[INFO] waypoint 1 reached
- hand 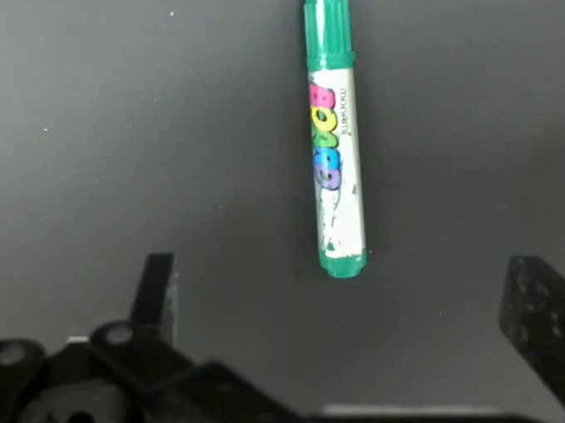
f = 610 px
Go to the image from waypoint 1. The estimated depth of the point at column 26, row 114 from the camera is 242 mm.
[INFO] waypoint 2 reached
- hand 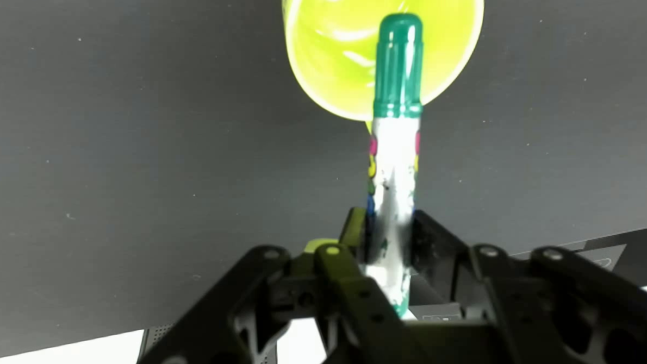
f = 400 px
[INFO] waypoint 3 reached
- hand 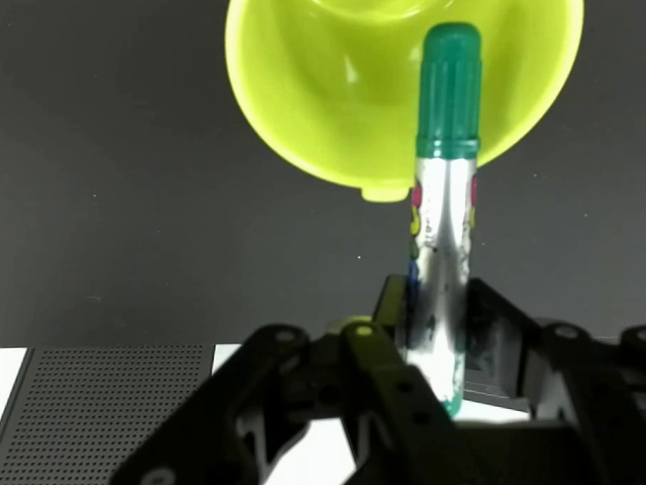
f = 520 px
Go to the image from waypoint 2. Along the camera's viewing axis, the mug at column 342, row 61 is 244 mm out.
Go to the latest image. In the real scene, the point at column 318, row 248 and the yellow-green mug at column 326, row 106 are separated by 182 mm, point to point.
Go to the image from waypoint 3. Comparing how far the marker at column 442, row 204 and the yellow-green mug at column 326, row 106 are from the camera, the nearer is the marker.
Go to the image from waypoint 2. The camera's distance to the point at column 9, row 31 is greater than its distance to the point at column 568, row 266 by 125 mm.
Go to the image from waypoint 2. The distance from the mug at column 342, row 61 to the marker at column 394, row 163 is 110 mm.
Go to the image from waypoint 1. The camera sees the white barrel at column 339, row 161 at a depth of 241 mm.
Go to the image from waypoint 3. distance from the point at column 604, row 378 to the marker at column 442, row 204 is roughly 61 mm
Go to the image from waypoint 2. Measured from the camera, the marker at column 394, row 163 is 158 mm away.
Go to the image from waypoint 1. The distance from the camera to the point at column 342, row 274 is 258 mm.
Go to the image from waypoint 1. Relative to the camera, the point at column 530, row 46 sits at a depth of 249 mm.
